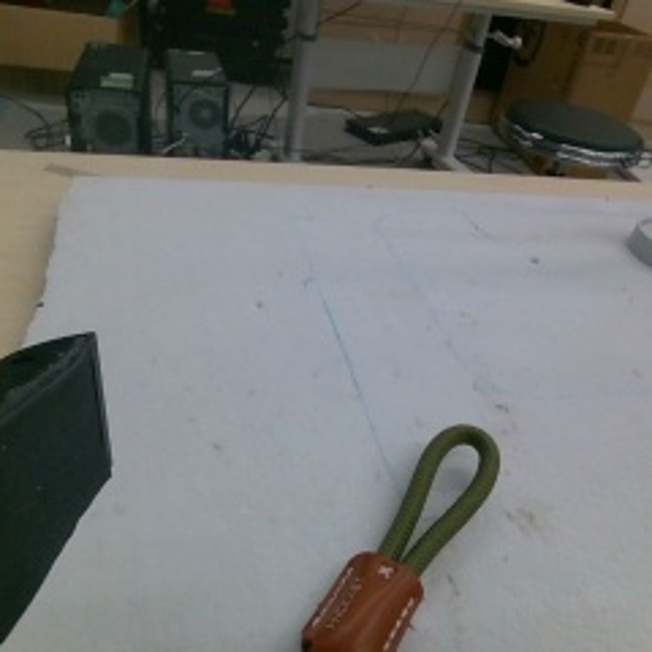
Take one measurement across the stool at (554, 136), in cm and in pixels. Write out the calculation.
Real size: about 29.7 cm
Opposite edges: (501, 123), (640, 158)
Size in pixels = sqrt((640 - 501)^2 + (158 - 123)^2) = 143 px
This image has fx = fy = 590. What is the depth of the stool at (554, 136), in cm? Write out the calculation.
Depth = focal length * real size / size in pixels = 590 * 29.7 / 143 = 122.5 cm
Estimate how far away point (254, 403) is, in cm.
23.6
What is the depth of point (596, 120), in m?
1.34
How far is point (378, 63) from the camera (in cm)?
220.9
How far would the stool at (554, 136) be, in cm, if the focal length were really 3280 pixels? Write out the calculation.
Depth = focal length * real size / size in pixels = 3280 * 29.7 / 143 = 681.2 cm
